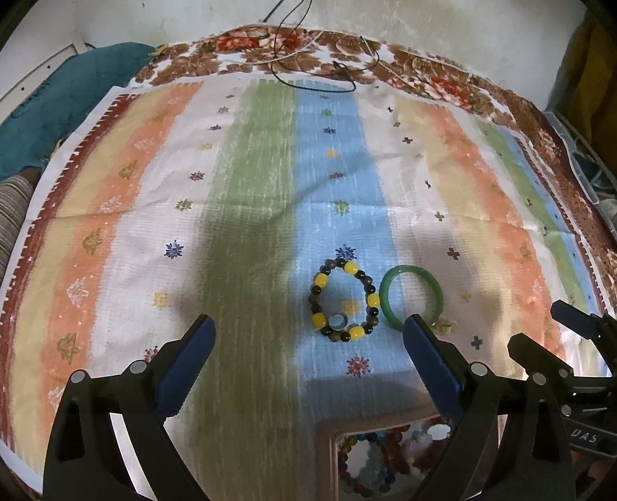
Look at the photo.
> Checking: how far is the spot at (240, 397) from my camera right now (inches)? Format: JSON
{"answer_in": 6.8}
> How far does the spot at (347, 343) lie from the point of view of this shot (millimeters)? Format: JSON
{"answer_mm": 212}
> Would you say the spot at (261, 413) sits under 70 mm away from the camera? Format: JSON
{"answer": false}
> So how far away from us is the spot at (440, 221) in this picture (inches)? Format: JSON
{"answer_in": 11.6}
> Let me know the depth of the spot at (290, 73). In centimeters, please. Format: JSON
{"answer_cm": 49.3}
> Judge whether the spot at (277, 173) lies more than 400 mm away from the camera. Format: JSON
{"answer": false}
